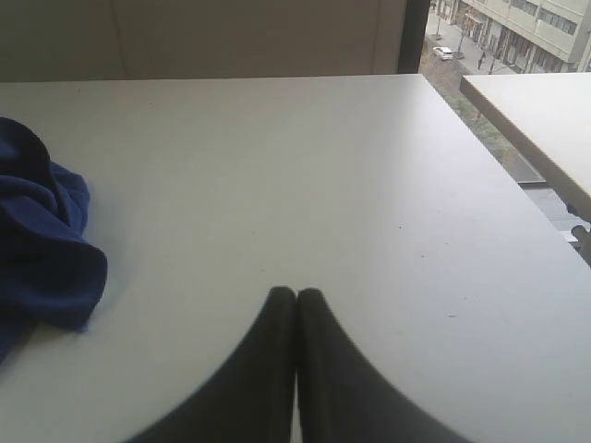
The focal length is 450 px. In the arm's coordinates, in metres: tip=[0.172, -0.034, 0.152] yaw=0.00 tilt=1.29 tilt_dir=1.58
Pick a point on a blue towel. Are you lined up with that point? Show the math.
Blue towel: at (42, 244)
Where the gripper would land if it went straight down: below the image
Error right in the image ≈ -0.177 m
Error up in the image ≈ 0.163 m
Image right, in the arm's axes = (cos(yaw), sin(yaw)) = (cos(0.00), sin(0.00)) = (1.000, 0.000)
Image up, in the arm's axes = (-sin(yaw), cos(yaw)) = (0.000, 1.000)
Move = error right × image right + error up × image up = -0.177 × (1.000, 0.000) + 0.163 × (0.000, 1.000) = (-0.177, 0.163) m
New position = tip + move = (0.172, -0.034) + (-0.177, 0.163) = (-0.005, 0.129) m
Distance to move = √((-0.177)² + 0.163²) = 0.241 m
Lined up (within 0.02 m)? 0.241 ≥ 0.02, so no
